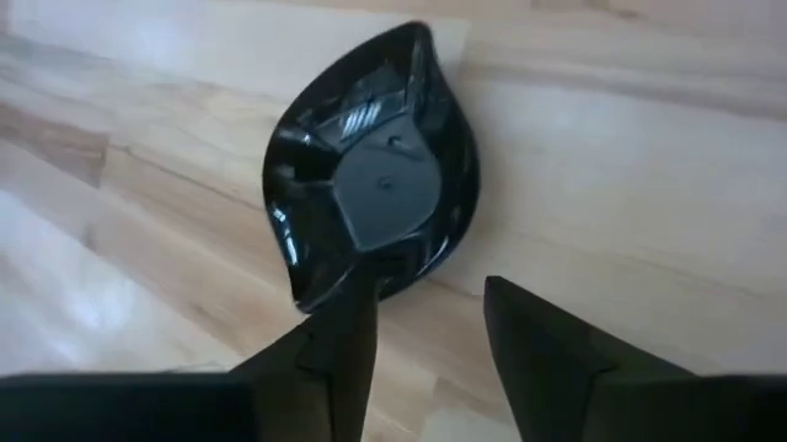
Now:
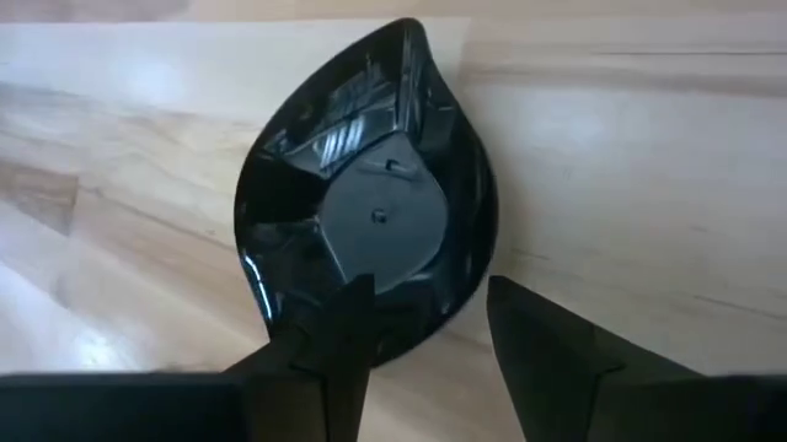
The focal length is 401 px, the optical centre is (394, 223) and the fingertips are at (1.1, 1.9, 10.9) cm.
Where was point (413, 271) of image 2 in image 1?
[407, 231]
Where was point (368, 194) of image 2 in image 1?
[374, 165]
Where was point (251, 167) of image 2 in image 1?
[278, 137]
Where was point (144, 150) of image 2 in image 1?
[171, 115]
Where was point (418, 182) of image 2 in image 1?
[417, 156]
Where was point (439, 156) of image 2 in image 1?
[435, 136]
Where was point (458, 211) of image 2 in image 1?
[448, 180]
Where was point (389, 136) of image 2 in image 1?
[398, 116]
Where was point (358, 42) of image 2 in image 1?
[376, 37]
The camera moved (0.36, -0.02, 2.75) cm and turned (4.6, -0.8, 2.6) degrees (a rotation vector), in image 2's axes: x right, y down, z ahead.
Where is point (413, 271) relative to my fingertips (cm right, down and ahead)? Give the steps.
Match in image 1: (407, 231)
Lens distortion: small
Without the rotation = (407, 231) rotated by (-4.6, 0.8, -2.6) degrees = (414, 263)
Shift in y = 263 − 271 = -8 px, too small to triangulate
Depth ≈ 11.5 cm
Right of the camera = (x − centre x) × depth ÷ focal length = (413 − 394) × 11.5 ÷ 401 = 0.5 cm
Down from the camera = (y − centre y) × depth ÷ focal length = (271 − 223) × 11.5 ÷ 401 = 1.4 cm
From the fingertips = (right, down, depth) − fingertips = (0.5, 1.4, 11.5) − (1.1, 1.9, 10.9) = (-0.6, -0.5, 0.6) cm
Between the fingers? maybe
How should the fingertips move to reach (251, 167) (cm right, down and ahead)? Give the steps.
Match in image 1: (278, 137)
Lens distortion: small
Without the rotation = (278, 137) rotated by (-4.6, 0.8, -2.6) degrees = (283, 176)
Shift in x = 283 − 251 = 32 px
Pixels from centre = 283 − 394 = -111 px
Depth = (focal length × move right − pixels from centre × move ahead) ÷ shift = (401 × 0.36 − (-111) × 2.75) ÷ 32 = (144.36 − (-305.25)) ÷ 32 = 449.61 ÷ 32 = 14.1 cm
Right of the camera = (x − centre x) × depth ÷ focal length = (251 − 394) × 14.1 ÷ 401 = -5.0 cm
Down from the camera = (y − centre y) × depth ÷ focal length = (167 − 223) × 14.1 ÷ 401 = -2.0 cm
From the fingertips = (right, down, depth) − fingertips = (-5.0, -2.0, 14.1) − (1.1, 1.9, 10.9) = (-6.1, -3.9, 3.2) cm
Between the fingers? no
